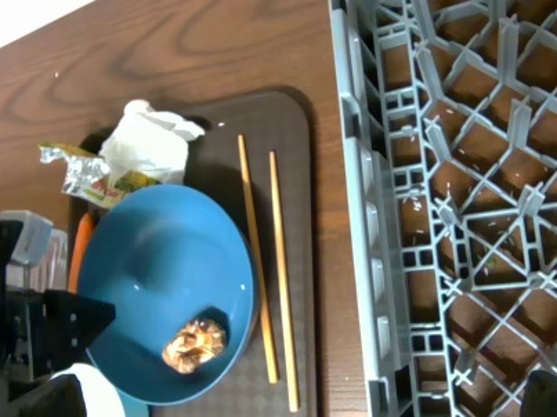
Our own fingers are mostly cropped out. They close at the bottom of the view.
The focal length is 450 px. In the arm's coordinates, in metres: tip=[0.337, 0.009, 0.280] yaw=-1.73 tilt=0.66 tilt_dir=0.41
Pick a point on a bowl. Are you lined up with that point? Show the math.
Bowl: pixel (165, 267)
Going straight down, the gripper lands at: (445, 330)
Gap right in the image ≈ -0.280 m
Gap up in the image ≈ 0.055 m
Image right, in the arm's axes = (cos(yaw), sin(yaw)) = (cos(-1.73), sin(-1.73)) = (-0.159, -0.987)
Image up, in the arm's axes = (-sin(yaw), cos(yaw)) = (0.987, -0.159)
Move = gap right · image right + gap up · image up = -0.280 · (-0.159, -0.987) + 0.055 · (0.987, -0.159) = (0.099, 0.268) m
New position = tip + move = (0.337, 0.009) + (0.099, 0.268) = (0.436, 0.277) m
Distance to move = √(0.099² + 0.268²) = 0.286 m
Lined up (within 0.02 m)? 0.286 ≥ 0.02, so no
